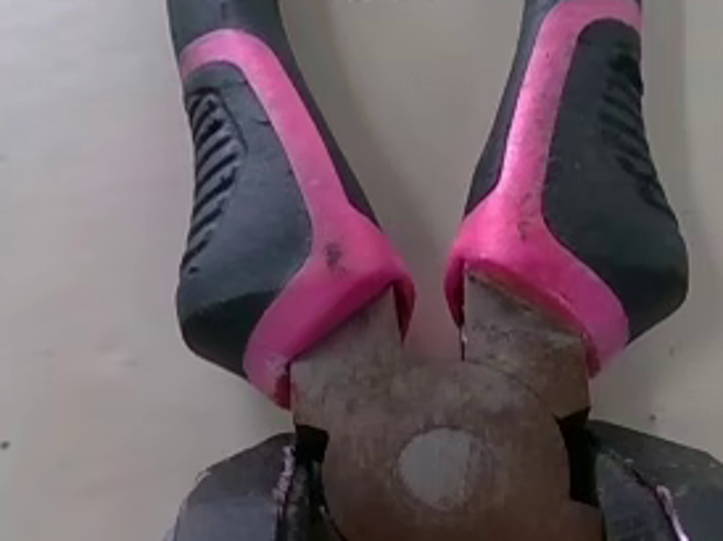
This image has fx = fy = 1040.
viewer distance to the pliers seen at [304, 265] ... 9.4 centimetres
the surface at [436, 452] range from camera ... 8.6 centimetres
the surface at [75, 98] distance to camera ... 13.1 centimetres
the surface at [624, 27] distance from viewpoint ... 11.3 centimetres
